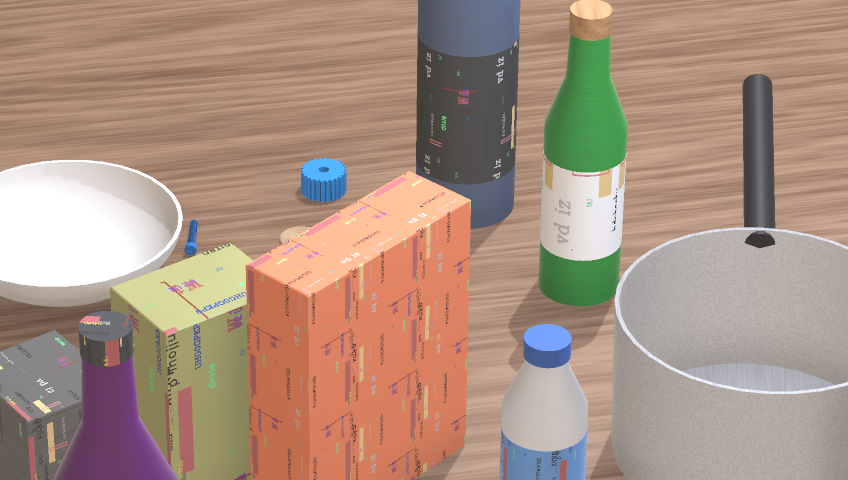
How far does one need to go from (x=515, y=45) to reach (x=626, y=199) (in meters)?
0.17

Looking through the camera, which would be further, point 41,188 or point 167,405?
point 41,188

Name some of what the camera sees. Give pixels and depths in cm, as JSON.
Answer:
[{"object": "bolt", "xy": [192, 238], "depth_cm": 231.5}, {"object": "bowl", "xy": [81, 230], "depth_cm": 232.6}]

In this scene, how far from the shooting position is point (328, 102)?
8.215 ft

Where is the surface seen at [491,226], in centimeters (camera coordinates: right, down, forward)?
(5.2, -1.0, 234.7)

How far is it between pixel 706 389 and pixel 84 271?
1.751ft

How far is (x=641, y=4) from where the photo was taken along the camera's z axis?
8.702 feet

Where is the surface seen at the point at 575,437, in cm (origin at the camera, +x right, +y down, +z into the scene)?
(9.6, 12.5, 194.0)

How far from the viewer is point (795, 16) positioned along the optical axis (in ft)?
8.65

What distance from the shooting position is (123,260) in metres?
2.29

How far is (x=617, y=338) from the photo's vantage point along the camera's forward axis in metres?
2.05

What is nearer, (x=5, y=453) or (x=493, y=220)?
(x=5, y=453)

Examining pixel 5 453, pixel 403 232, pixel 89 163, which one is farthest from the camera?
pixel 89 163

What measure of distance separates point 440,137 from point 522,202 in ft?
0.35

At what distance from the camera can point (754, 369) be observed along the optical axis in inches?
85.97

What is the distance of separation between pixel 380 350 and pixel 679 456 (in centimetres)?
21.1

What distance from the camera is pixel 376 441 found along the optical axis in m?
2.02

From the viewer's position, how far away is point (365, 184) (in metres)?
2.40
